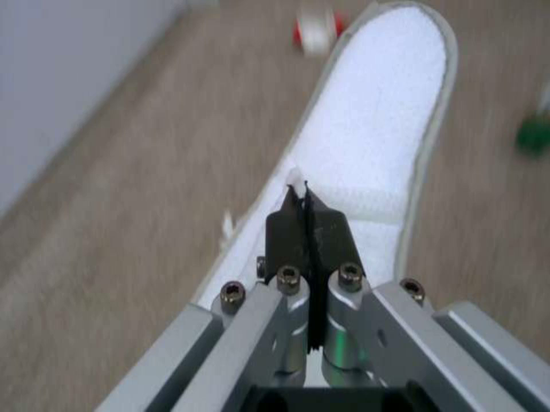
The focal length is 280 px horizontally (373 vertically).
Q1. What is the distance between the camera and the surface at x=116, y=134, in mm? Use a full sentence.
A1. The range from the camera to the surface at x=116, y=134 is 744 millimetres.

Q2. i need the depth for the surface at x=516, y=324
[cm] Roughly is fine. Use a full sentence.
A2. Measured from the camera, the surface at x=516, y=324 is 32 centimetres away.

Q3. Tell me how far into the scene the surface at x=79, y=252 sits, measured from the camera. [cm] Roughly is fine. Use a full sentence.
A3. The estimated depth of the surface at x=79, y=252 from the camera is 54 centimetres.

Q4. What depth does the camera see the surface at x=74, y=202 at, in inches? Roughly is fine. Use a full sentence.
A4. The camera is separated from the surface at x=74, y=202 by 25 inches.

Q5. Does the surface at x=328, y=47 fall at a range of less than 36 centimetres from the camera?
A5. no

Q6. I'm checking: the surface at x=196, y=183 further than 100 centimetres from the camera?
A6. no

